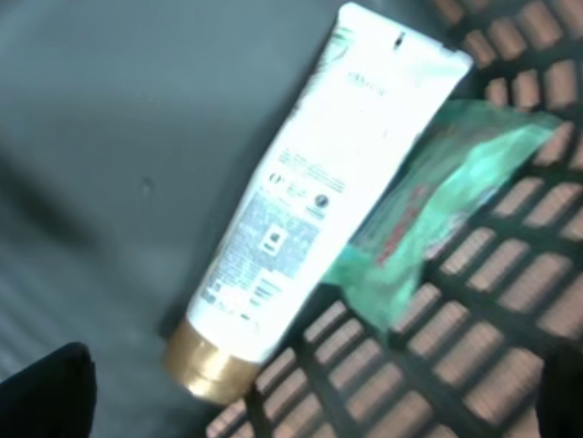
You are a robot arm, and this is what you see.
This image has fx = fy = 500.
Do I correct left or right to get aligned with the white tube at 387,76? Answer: right
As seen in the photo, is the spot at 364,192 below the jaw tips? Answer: no
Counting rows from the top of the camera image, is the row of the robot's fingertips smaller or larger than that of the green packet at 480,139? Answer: larger
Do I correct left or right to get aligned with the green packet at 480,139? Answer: right
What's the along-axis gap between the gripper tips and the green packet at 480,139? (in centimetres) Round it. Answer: 16
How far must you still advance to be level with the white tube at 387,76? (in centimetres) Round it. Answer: 19
